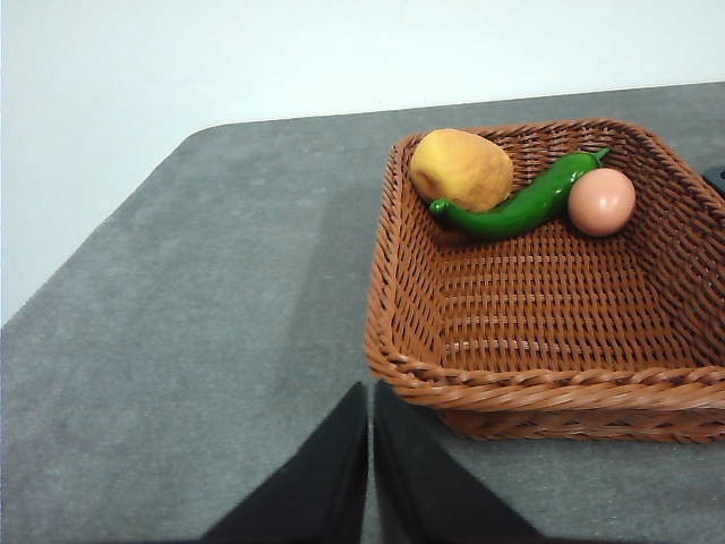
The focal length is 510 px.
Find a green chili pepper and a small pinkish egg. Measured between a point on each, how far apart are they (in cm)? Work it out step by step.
Green chili pepper: pixel (537, 203), depth ~ 37.0 cm
Small pinkish egg: pixel (603, 195), depth ~ 34.6 cm
Gap in the image plane ~ 3.6 cm
Depth gap = 37.0 - 34.6 = 2.4 cm
Straight-line distance = sqrt(gap in the image plane**2 + depth gap**2) = sqrt(3.6**2 + 2.4**2) = 4.3 cm
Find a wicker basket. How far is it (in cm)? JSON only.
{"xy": [552, 331], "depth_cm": 29.4}
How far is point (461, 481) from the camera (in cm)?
7.9
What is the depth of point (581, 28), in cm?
64.4
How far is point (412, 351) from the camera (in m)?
0.247
